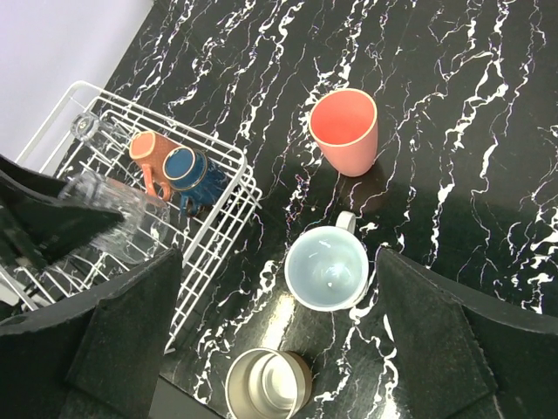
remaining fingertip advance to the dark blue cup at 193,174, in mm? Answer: Roughly 242 mm ahead of the tips.
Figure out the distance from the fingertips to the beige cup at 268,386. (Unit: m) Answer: Around 0.313 m to the beige cup at 268,386.
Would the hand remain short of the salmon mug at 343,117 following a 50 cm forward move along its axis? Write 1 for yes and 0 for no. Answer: 0
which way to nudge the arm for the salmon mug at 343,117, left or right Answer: Right, judging by the image.
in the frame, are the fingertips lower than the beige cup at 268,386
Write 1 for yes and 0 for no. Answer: 0.
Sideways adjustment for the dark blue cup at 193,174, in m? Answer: I'd say 0.113 m to the left.
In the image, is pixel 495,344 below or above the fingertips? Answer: In the image, pixel 495,344 is below the fingertips.
